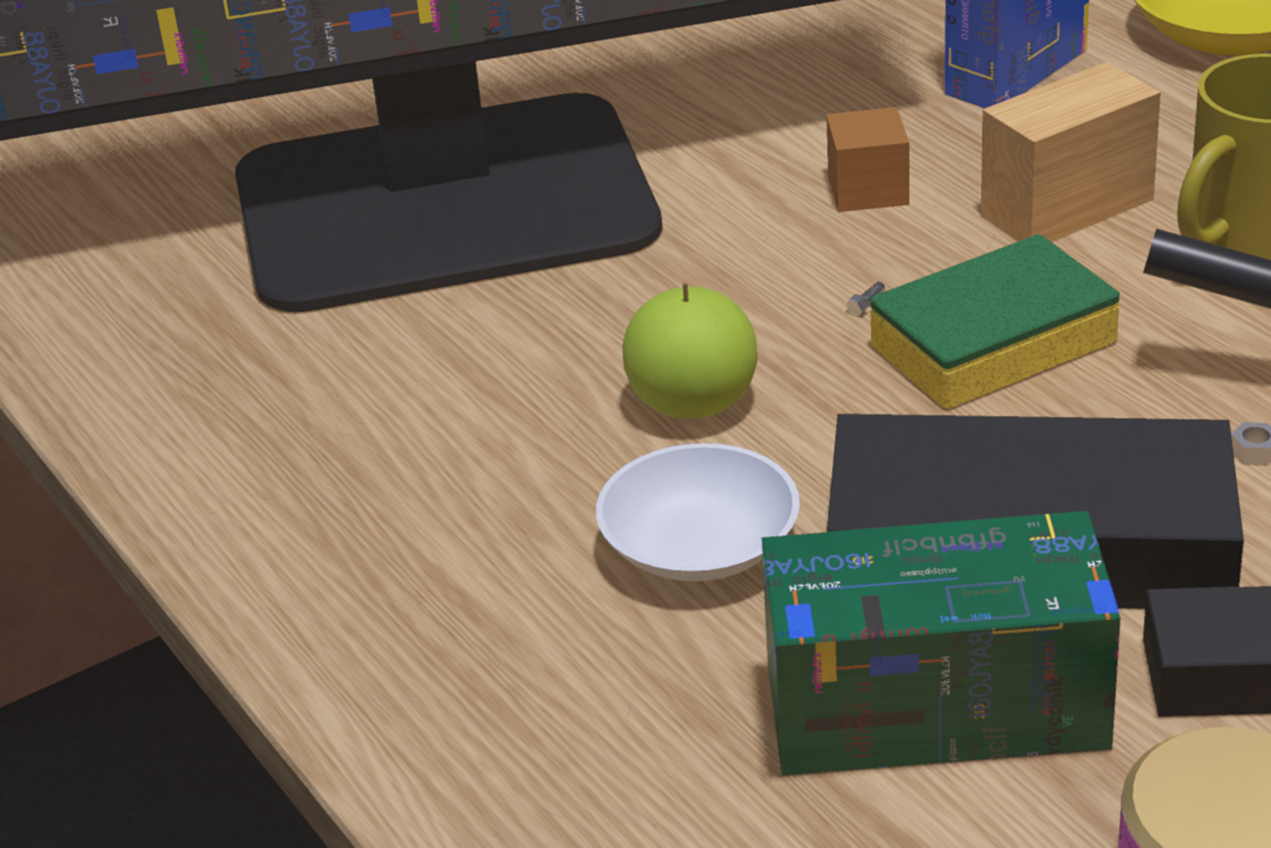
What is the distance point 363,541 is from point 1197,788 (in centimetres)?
40.2

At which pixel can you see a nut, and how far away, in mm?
(1252, 443), 1118 mm

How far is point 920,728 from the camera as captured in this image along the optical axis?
970mm

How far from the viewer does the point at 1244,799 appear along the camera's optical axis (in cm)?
90.7

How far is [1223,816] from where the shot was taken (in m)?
0.901

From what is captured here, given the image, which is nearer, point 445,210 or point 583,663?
point 583,663

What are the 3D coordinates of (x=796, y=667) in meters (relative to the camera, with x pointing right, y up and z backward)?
(0.062, -0.094, -0.948)

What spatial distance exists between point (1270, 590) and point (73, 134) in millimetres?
778

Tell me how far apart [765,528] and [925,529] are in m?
0.124

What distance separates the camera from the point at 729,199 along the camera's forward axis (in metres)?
1.341

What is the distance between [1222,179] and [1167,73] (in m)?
0.205

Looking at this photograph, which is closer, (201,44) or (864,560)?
(864,560)

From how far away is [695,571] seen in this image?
105.4 cm

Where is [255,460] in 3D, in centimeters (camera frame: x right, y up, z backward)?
(-18.3, -1.7, -117.8)

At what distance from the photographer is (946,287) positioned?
120.3cm

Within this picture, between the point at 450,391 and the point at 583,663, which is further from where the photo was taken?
the point at 450,391

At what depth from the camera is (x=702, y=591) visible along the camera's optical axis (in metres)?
1.078

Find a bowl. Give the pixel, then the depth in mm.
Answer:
(696, 510), 1117 mm

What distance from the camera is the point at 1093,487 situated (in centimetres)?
105.3
